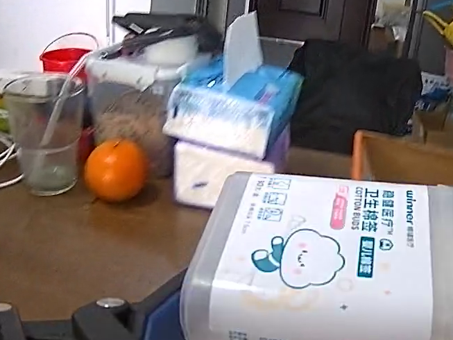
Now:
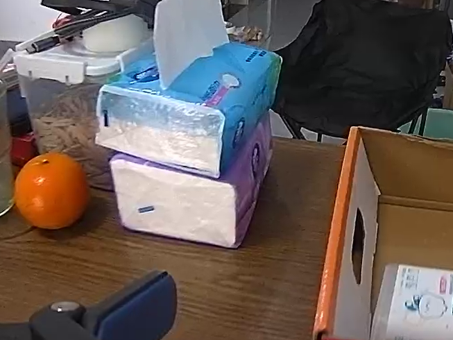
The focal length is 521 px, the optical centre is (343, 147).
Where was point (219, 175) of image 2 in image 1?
[263, 158]
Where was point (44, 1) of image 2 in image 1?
[116, 19]
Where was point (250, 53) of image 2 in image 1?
[280, 72]
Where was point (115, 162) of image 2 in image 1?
[178, 146]
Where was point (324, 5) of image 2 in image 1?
[305, 51]
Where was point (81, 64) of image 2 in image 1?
[152, 70]
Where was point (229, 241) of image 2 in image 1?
hidden
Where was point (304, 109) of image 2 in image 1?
hidden
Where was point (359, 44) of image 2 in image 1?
[335, 88]
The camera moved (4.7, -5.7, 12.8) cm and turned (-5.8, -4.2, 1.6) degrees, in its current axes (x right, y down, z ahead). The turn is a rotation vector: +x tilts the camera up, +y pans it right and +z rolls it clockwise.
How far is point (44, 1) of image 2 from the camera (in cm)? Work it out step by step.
Match in image 1: (116, 19)
Lens distortion: too large to triangulate
Estimated depth ≈ 38.5 cm
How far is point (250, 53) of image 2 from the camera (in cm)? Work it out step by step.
Match in image 1: (280, 72)
Lens distortion: small
Without the rotation = (280, 72) rotated by (5.8, 4.2, -1.6) degrees = (315, 19)
Shift in x = 315 − 250 = 65 px
Pixels from centre = 315 − 343 = -28 px
Depth = (focal length × move right − pixels from centre × move ahead) ÷ shift = (521 × 4.7 − (-28) × 12.8) ÷ 65 = (2448.7 − (-358.4)) ÷ 65 = 2807.1 ÷ 65 = 43.2 cm
